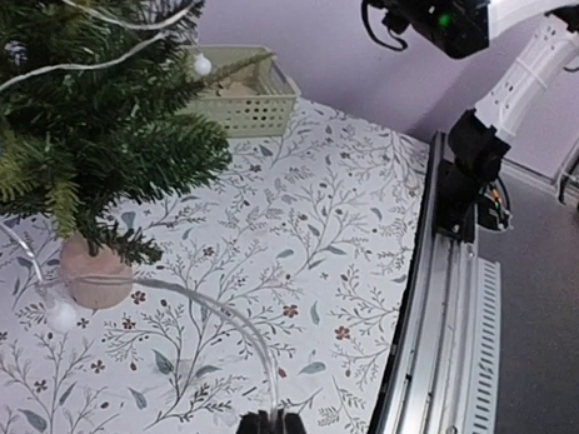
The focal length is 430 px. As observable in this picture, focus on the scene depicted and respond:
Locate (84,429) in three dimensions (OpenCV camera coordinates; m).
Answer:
(-0.185, 0.196, 0.325)

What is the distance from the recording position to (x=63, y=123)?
0.27m

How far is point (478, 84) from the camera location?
746 millimetres

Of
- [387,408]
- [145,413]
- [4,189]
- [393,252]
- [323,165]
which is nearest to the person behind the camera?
[4,189]

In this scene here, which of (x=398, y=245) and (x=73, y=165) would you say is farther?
(x=398, y=245)

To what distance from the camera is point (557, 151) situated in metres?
0.76

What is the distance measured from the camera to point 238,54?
783 mm

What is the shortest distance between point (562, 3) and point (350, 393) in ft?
1.70

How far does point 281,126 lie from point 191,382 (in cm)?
44.9

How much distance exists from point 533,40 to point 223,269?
0.52m

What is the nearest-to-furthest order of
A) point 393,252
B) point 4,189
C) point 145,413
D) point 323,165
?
point 4,189 → point 145,413 → point 393,252 → point 323,165

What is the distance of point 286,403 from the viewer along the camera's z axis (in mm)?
389

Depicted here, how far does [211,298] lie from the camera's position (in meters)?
0.46

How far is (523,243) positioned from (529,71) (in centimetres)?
28.0

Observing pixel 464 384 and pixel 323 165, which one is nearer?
pixel 464 384

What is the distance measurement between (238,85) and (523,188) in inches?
23.56

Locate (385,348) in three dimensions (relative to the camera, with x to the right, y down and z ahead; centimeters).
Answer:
(10.8, 14.6, 45.4)

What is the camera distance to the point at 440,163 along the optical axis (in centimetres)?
73.8

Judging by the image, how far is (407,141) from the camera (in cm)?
78.2

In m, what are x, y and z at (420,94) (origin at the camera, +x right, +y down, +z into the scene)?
(0.264, -0.244, 0.803)

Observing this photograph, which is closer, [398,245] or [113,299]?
[113,299]

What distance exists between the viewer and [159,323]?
0.42 metres

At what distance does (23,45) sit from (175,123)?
115 millimetres
